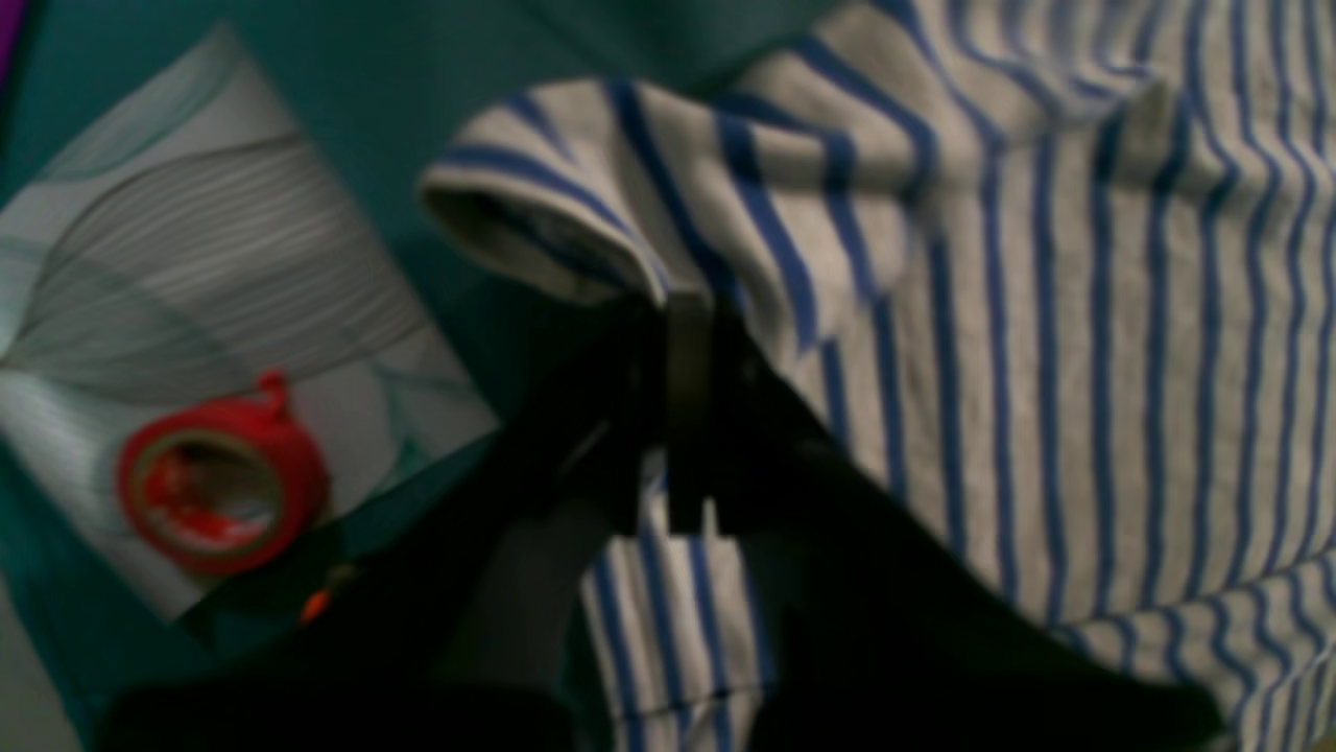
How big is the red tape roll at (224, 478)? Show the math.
Physical span ~ 4.7 cm
Opposite edges: (190, 410), (257, 566)
Span in pixels = sqrt((257 - 190)**2 + (566 - 410)**2) = 170 px
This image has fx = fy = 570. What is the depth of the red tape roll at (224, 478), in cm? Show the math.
Distance = focal length * physical span / span in pixels = 570 * 4.7 / 170 = 15.8 cm
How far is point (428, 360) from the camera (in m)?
0.161
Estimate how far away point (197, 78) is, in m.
0.140
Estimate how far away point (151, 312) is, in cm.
15.4
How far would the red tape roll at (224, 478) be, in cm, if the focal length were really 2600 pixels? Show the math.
Distance = focal length * physical span / span in pixels = 2600 * 4.7 / 170 = 71.9 cm
